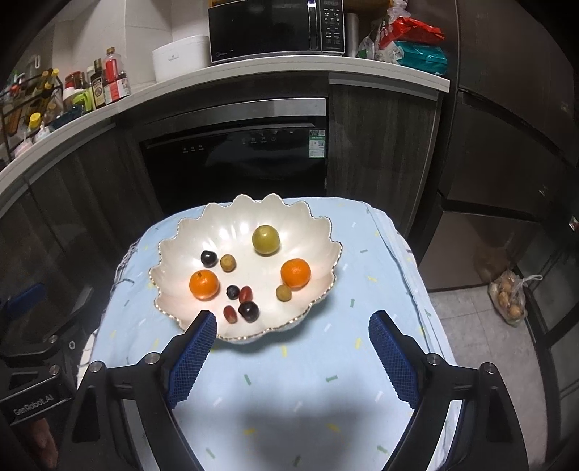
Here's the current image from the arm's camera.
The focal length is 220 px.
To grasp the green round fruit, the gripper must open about 0.045 m.
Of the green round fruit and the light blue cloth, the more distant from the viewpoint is the green round fruit.
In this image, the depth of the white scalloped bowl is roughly 0.385 m.
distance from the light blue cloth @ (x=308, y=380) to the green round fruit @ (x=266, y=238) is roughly 0.221 m
